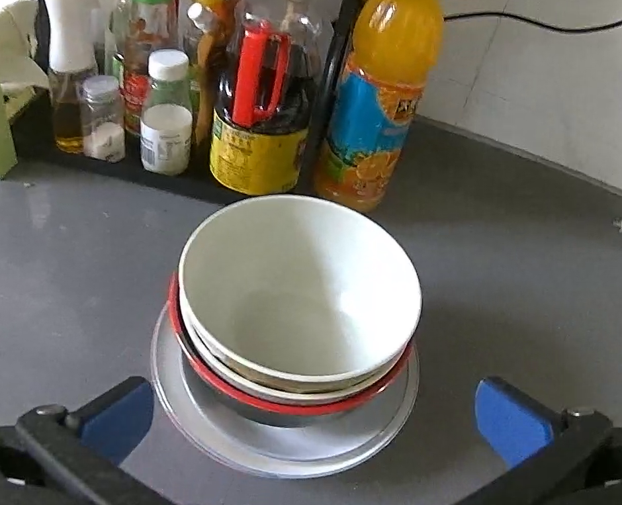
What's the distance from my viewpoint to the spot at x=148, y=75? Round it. ~50 cm.
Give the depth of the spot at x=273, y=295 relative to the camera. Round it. ~38 cm.
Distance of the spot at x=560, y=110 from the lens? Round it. ~60 cm.
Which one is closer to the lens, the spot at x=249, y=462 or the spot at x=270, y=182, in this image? The spot at x=249, y=462.
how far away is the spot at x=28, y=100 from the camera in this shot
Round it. ~57 cm.
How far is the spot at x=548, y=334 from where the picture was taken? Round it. ~50 cm.
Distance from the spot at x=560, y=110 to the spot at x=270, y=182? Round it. ~42 cm.
